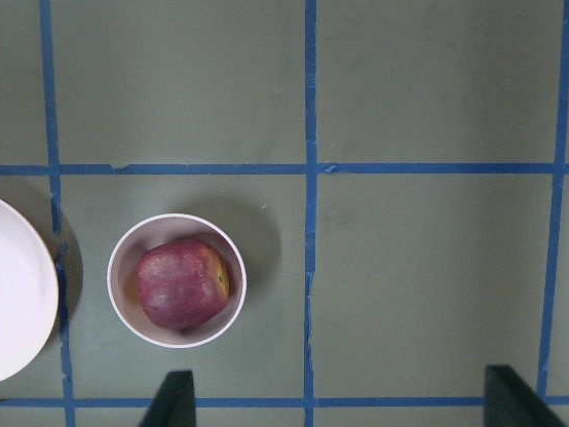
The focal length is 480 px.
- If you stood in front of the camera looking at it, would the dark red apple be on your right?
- Yes
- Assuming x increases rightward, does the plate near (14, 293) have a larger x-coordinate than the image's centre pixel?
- No
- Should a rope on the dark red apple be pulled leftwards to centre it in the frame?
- No
